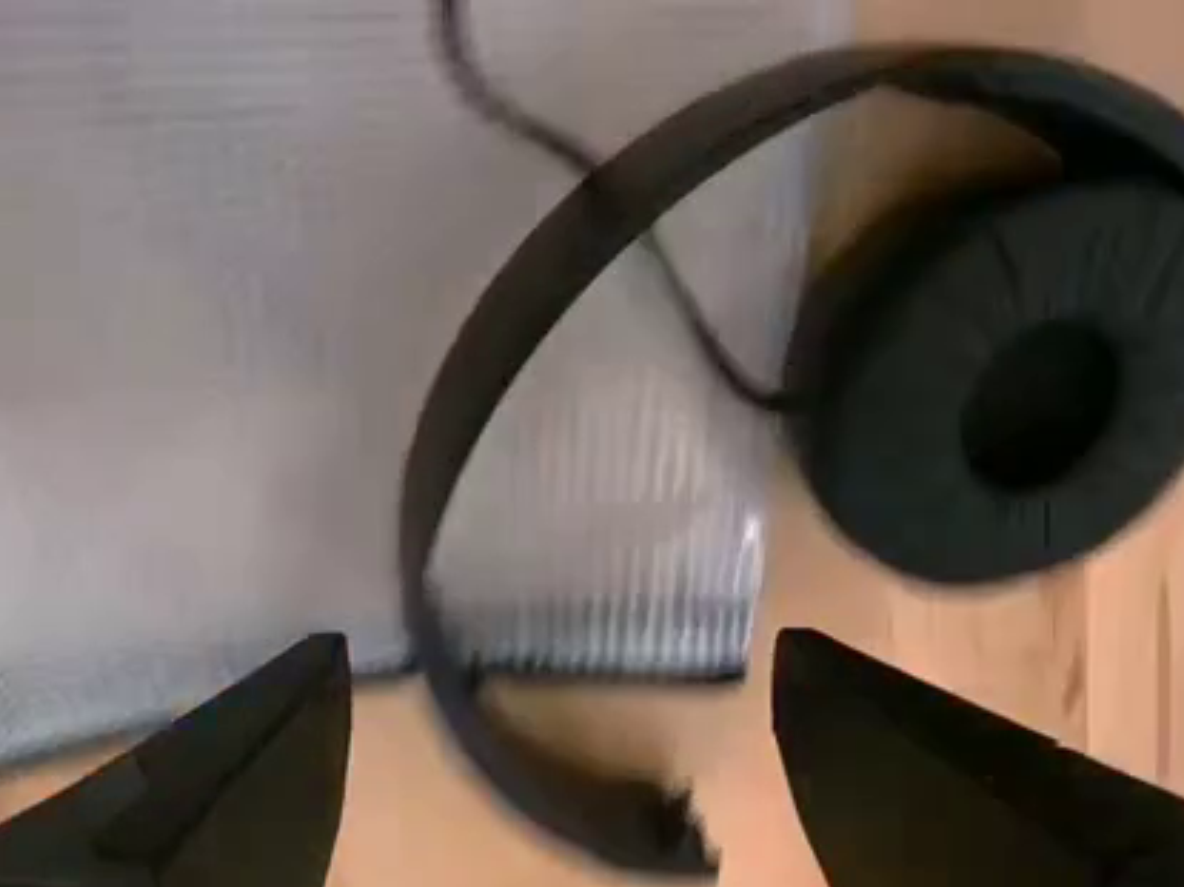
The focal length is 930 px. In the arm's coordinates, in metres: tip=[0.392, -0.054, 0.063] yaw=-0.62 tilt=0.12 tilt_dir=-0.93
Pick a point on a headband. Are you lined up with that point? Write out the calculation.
Headband: at (492, 372)
Where the gripper would land: (500, 477)
Gap right in the image ≈ -0.003 m
Gap up in the image ≈ 0.022 m
Image right, in the arm's axes = (cos(yaw), sin(yaw)) = (cos(-0.62), sin(-0.62)) = (0.814, -0.581)
Image up, in the arm's axes = (-sin(yaw), cos(yaw)) = (0.581, 0.814)
Move = gap right × image right + gap up × image up = -0.003 × (0.814, -0.581) + 0.022 × (0.581, 0.814) = (0.010, 0.020) m
Goal = tip + move = (0.392, -0.054) + (0.010, 0.020) = (0.402, -0.034) m
Distance to move = √(0.010² + 0.020²) = 0.022 m
Lined up (within 0.02 m)? 0.022 ≥ 0.02, so no
